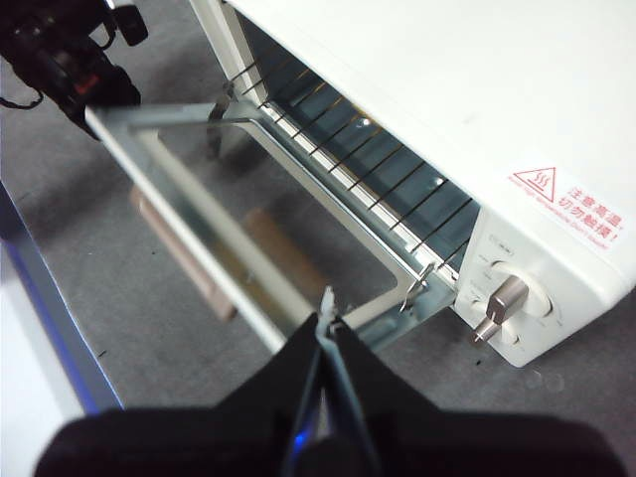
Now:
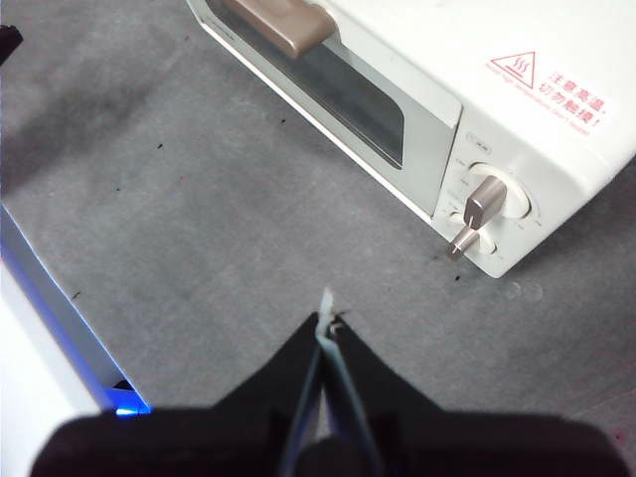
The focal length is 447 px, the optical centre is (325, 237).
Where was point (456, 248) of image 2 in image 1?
[478, 337]
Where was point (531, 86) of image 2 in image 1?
[551, 200]
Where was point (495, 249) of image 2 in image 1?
[517, 341]
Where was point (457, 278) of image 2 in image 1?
[478, 363]
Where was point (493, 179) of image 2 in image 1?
[515, 279]
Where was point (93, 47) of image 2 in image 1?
hidden
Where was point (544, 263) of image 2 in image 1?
[566, 353]
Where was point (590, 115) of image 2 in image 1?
[608, 230]
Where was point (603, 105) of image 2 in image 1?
[621, 222]
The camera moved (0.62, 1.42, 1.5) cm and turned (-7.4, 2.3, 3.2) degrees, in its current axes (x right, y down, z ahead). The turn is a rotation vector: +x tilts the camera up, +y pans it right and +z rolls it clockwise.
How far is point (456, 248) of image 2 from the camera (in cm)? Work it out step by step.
Same point in image 1: (478, 337)
Lens distortion: small
Corrected for the turn = (478, 337) rotated by (7.4, -2.3, -3.2) degrees = (459, 269)
Shift in y = 269 − 248 = 21 px
Pixels from centre = 269 − 237 = 32 px
Depth = (focal length × move down − pixels from centre × move ahead) ÷ shift = (447 × 1.42 − 32 × 1.5) ÷ 21 = (634.74 − 48) ÷ 21 = 586.74 ÷ 21 = 27.9 cm
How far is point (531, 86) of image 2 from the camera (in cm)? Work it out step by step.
Same point in image 1: (551, 200)
Lens distortion: small
Corrected for the turn = (551, 200) rotated by (7.4, -2.3, -3.2) degrees = (529, 130)
Shift in y = 130 − 86 = 44 px
Pixels from centre = 130 − 237 = -107 px
Depth = (focal length × move down − pixels from centre × move ahead) ÷ shift = (447 × 1.42 − (-107) × 1.5) ÷ 44 = (634.74 − (-160.5)) ÷ 44 = 795.24 ÷ 44 = 18.1 cm
